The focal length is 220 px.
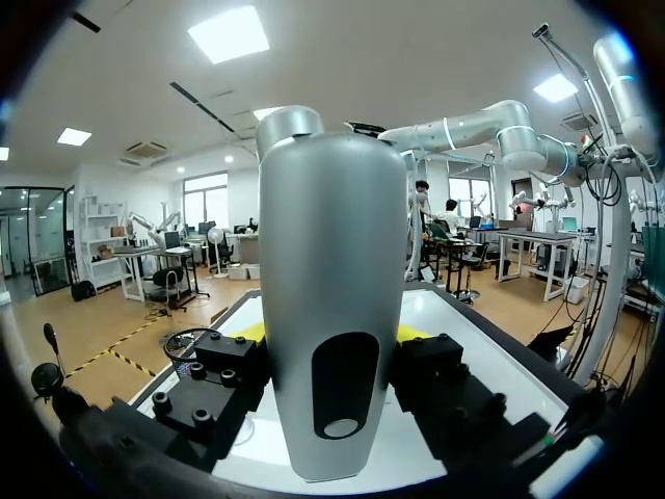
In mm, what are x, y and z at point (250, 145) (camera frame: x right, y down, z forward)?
(-1581, -1904, 3771)

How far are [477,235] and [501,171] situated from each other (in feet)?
7.96

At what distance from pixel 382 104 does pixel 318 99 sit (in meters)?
0.94

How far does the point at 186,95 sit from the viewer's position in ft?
5.73

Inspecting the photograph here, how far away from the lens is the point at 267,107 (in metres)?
2.58

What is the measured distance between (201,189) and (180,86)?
13.547ft

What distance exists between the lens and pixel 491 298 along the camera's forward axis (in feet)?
6.89

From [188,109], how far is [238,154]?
2058 mm

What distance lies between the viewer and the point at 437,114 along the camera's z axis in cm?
282.4

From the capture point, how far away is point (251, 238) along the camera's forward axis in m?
4.00

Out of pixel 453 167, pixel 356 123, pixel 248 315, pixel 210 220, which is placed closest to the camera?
pixel 248 315

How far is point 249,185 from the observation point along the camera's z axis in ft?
17.20

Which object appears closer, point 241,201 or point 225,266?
point 225,266

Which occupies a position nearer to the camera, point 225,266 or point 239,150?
point 239,150

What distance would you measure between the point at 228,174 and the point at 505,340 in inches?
241.89

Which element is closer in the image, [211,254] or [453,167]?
[211,254]

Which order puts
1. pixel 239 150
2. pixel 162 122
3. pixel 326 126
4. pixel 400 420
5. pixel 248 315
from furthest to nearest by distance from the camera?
pixel 239 150 → pixel 326 126 → pixel 162 122 → pixel 248 315 → pixel 400 420

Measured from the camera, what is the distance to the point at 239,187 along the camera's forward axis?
5243 mm

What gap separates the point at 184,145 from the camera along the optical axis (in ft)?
10.38

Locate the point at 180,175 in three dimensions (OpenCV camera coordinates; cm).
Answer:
(-408.5, -182.1, 467.9)

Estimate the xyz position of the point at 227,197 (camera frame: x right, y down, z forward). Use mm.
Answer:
(-2769, -1209, 5239)

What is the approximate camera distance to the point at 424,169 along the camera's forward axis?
4.76 metres

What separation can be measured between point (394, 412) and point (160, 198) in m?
6.53
